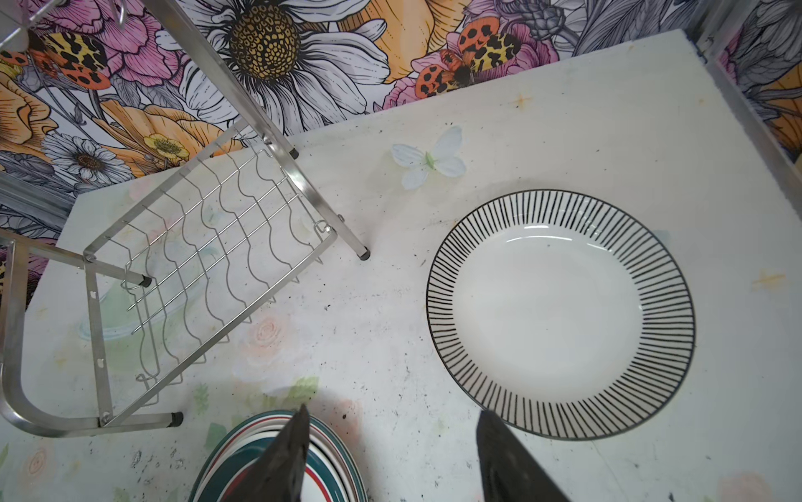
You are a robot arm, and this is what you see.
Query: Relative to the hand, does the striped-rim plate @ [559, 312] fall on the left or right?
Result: right
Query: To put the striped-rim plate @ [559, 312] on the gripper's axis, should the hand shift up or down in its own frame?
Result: down
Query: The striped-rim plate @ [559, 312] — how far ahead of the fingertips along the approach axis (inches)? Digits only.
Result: 6.0
